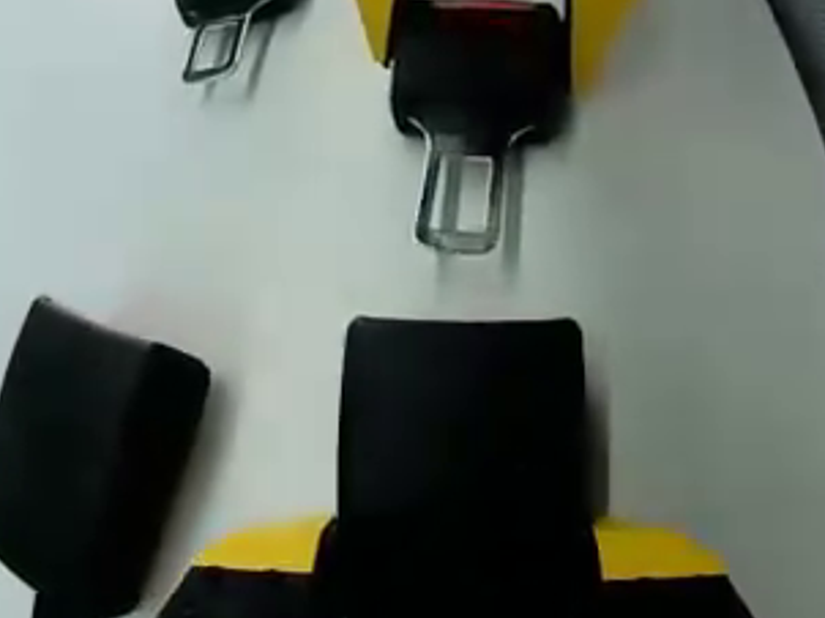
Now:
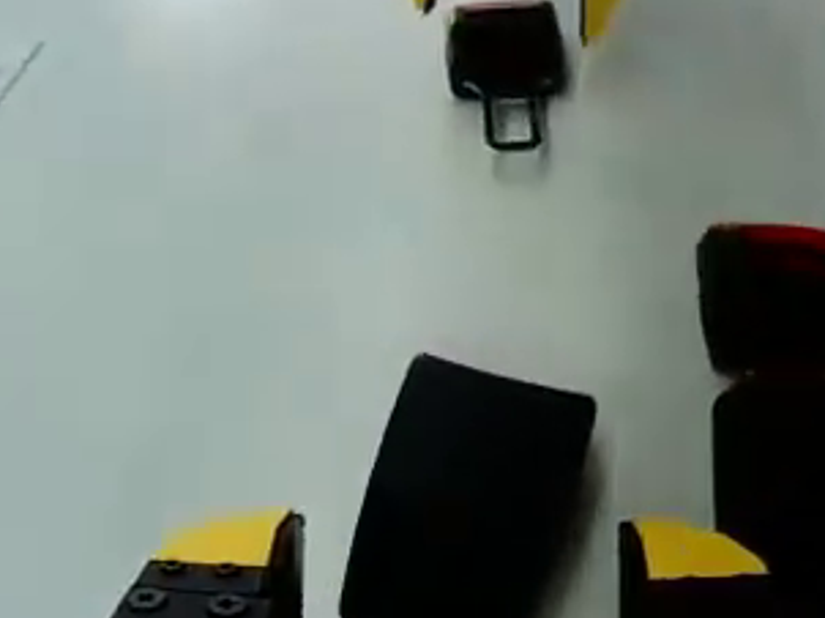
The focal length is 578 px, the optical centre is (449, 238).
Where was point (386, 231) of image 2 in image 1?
[93, 164]
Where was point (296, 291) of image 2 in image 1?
[15, 229]
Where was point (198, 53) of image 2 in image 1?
[8, 6]
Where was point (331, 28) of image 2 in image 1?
out of view
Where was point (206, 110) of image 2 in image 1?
out of view
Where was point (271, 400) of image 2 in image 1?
out of view
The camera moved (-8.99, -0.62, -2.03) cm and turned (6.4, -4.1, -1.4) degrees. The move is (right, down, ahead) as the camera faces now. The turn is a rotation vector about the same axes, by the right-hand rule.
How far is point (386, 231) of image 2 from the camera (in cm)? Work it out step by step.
Same point in image 1: (93, 164)
Lens distortion: too large to triangulate
Depth by eye ≈ 20.6 cm
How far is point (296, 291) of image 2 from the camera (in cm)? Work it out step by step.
Same point in image 1: (15, 229)
Lens distortion: too large to triangulate
Depth by eye ≈ 19.4 cm
